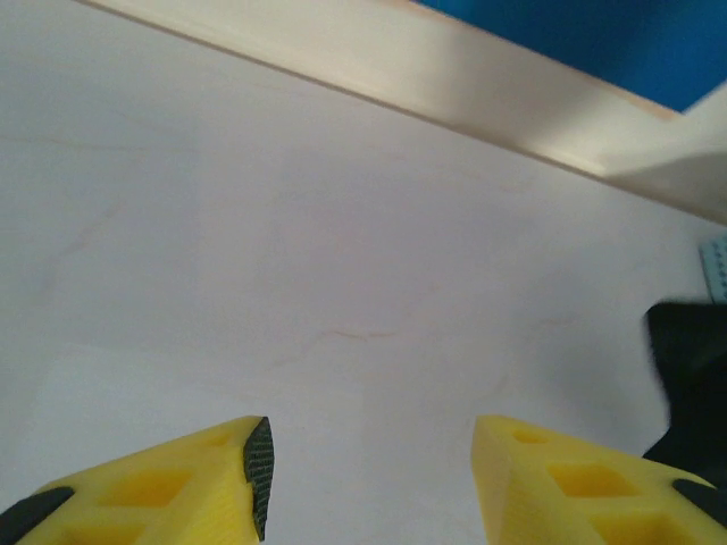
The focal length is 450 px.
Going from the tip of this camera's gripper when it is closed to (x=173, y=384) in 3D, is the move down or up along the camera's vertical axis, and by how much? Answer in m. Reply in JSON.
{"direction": "down", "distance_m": 0.052}

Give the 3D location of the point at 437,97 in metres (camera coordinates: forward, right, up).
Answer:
(0.529, 0.088, 0.208)

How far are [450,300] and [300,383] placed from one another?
17.6 cm

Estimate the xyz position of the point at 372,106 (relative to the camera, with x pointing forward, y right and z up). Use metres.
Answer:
(0.528, 0.009, 0.196)

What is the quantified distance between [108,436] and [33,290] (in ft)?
0.412

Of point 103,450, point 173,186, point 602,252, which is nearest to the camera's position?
point 103,450

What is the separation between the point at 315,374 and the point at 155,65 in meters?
0.350

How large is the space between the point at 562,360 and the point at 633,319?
0.433ft

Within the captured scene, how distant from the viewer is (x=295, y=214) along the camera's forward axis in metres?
0.436

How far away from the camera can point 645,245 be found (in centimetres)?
59.6

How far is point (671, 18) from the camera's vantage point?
16.55 inches

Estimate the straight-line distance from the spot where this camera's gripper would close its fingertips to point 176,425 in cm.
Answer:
28.8

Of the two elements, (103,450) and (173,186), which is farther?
(173,186)

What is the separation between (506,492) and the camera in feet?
0.239

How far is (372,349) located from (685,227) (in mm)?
534

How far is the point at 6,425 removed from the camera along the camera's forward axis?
0.978 feet

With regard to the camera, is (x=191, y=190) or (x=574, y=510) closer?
(x=574, y=510)

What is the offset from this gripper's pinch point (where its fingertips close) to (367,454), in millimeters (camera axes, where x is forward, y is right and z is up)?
(275, 1, -117)

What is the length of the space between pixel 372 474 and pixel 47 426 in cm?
24.0

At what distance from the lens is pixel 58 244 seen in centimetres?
35.3

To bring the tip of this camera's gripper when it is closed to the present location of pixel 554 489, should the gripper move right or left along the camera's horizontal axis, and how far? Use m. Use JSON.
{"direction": "right", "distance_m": 0.025}

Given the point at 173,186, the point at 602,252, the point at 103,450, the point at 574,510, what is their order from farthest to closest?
the point at 602,252 > the point at 173,186 > the point at 103,450 > the point at 574,510

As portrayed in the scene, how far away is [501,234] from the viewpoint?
516 millimetres

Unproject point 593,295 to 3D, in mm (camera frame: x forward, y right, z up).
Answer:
(527, 272, -28)

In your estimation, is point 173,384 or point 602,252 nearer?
point 173,384

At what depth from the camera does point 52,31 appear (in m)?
0.428

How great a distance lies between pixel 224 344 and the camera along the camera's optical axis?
366 millimetres
